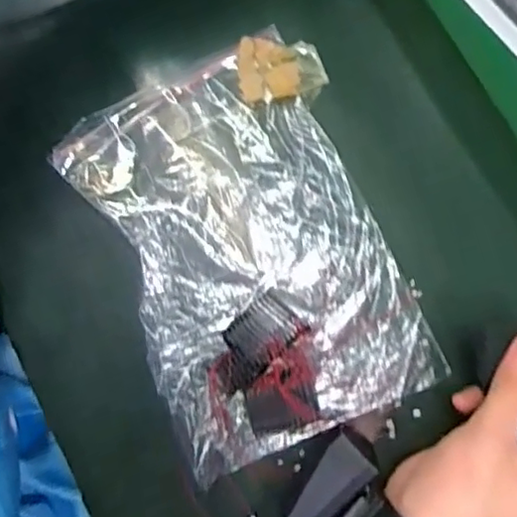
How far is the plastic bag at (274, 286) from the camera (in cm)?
42.3
